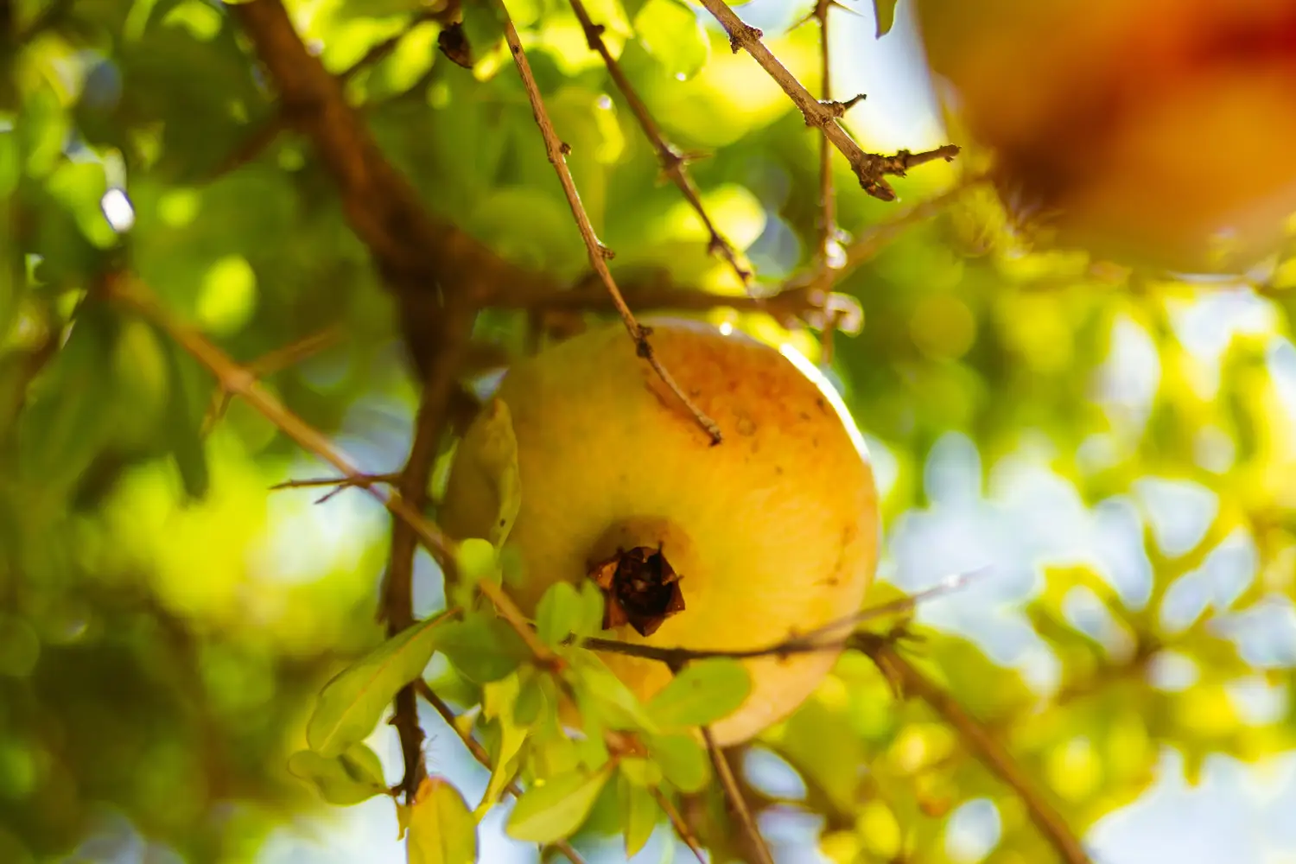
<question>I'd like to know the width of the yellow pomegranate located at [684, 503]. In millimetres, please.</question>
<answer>85</answer>
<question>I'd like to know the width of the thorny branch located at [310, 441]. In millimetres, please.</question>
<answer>5</answer>
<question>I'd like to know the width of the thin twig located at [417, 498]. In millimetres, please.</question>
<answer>7</answer>
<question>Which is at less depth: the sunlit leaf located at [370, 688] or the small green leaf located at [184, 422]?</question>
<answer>sunlit leaf</answer>
